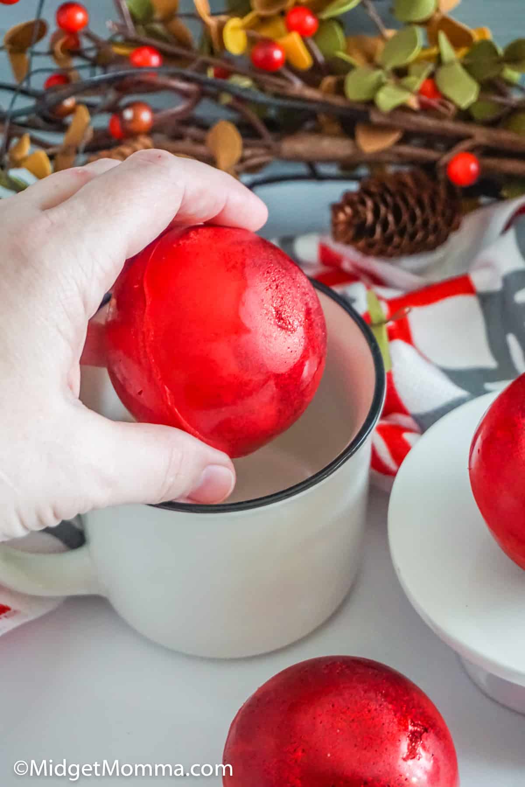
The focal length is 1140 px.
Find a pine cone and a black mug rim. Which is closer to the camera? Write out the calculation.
Pine cone: pixel (397, 215), depth ≈ 45.0 cm
Black mug rim: pixel (330, 464), depth ≈ 31.6 cm
Compare the depths: 31.6 < 45.0
Closer to the camera: black mug rim
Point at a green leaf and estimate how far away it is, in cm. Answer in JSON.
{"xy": [379, 327], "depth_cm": 40.8}
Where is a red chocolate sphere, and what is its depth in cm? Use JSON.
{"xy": [216, 338], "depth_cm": 28.7}
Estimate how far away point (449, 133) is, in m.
0.449
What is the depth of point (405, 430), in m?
0.409
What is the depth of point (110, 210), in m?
0.287
